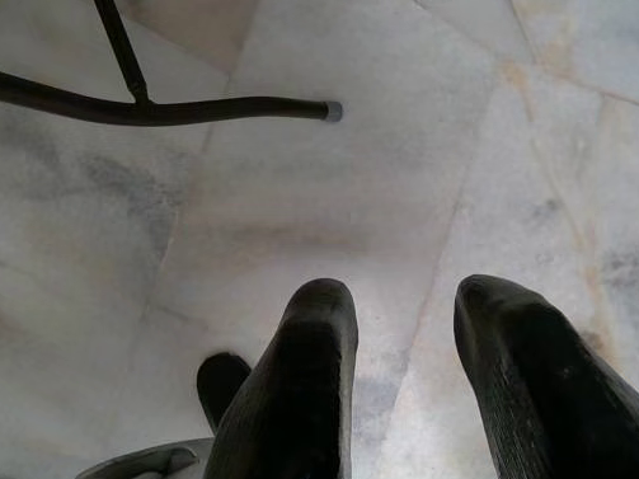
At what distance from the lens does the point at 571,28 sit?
708 millimetres

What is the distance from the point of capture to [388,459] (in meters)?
0.619

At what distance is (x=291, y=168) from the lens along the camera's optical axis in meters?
0.667

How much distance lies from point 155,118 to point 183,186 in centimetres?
15.1

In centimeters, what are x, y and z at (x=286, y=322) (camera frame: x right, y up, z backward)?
(-0.5, -1.2, -7.7)

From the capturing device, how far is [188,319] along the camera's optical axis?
2.088ft

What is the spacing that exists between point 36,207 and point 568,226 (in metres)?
0.685

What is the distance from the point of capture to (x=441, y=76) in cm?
69.2

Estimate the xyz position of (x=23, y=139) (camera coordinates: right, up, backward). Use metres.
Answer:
(-0.370, 0.126, -0.667)

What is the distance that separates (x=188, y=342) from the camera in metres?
0.632

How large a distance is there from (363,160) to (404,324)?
0.719 ft

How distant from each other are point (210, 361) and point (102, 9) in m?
0.402

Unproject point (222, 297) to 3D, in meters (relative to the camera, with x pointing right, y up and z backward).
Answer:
(-0.119, -0.073, -0.641)

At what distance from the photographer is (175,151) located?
2.186ft

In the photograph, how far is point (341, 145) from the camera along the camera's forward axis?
673 mm

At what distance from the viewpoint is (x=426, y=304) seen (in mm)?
645

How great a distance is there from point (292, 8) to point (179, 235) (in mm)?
341

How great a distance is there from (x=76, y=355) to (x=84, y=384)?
36mm
